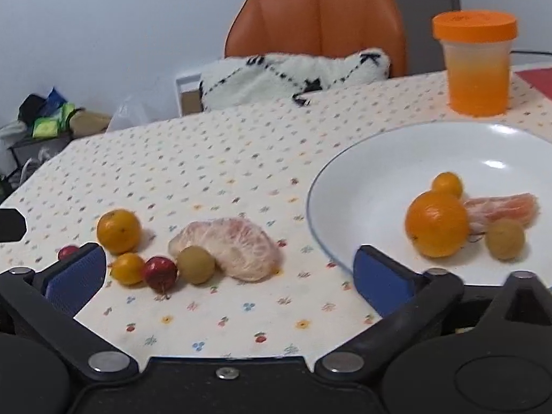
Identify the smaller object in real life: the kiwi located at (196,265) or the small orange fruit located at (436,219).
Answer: kiwi
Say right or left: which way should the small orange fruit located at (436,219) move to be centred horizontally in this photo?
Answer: left
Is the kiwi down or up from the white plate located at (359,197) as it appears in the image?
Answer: down
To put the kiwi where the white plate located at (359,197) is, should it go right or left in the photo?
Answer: right
